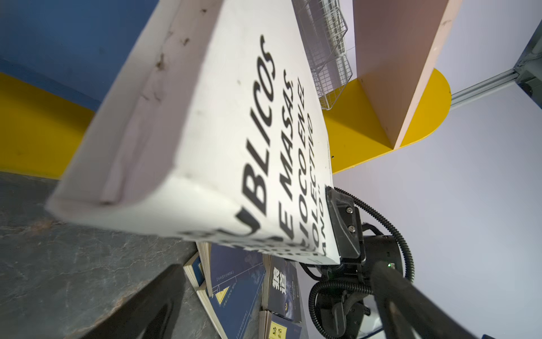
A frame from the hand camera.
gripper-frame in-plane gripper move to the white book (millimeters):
15 to the left, then 70 up
